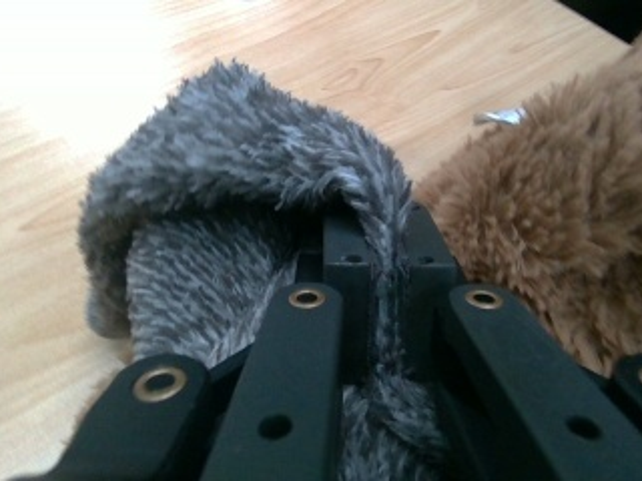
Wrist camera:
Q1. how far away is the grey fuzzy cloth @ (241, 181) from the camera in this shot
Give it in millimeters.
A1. 96 mm

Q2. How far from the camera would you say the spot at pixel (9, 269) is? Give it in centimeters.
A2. 20.6 cm

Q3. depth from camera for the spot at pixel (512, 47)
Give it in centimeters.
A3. 35.5 cm

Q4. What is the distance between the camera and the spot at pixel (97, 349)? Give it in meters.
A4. 0.191 m

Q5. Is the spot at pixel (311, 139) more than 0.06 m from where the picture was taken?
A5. Yes

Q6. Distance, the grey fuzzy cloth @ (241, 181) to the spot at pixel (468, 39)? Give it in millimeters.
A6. 332 mm

